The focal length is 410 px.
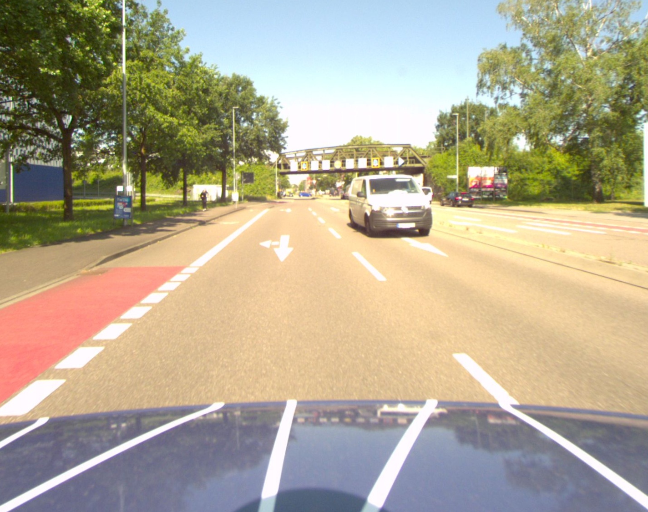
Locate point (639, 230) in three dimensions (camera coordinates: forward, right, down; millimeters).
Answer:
(17093, 12079, -1106)

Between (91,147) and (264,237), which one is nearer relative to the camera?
(264,237)

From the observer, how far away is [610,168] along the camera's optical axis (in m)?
31.0

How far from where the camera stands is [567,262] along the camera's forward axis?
26.4ft

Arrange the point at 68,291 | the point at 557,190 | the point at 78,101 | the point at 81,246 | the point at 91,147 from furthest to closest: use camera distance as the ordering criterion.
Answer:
the point at 557,190
the point at 91,147
the point at 78,101
the point at 81,246
the point at 68,291

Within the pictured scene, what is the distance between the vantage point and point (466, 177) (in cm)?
5227

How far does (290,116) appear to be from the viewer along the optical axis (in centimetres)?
4870

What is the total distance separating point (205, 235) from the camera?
50.0ft

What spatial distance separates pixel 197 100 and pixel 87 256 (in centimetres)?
2950

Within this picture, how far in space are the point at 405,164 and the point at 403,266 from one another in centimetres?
5586

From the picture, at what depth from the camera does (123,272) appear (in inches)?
337

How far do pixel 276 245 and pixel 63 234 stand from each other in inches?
288

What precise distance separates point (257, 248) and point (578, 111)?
29486 millimetres

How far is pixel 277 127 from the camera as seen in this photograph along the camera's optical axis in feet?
151

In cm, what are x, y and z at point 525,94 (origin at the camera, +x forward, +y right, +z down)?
(3361, 1626, -1323)

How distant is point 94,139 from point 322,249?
67.3ft

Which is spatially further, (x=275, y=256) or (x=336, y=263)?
(x=275, y=256)

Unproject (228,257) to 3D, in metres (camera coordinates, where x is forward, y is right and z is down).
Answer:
(10.24, -2.43, 0.01)

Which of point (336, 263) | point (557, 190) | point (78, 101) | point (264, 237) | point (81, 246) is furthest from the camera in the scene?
point (557, 190)

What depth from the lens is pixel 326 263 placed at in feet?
30.2

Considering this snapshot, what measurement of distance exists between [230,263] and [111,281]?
2.56m

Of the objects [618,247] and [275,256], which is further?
[618,247]

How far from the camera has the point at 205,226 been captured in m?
18.8
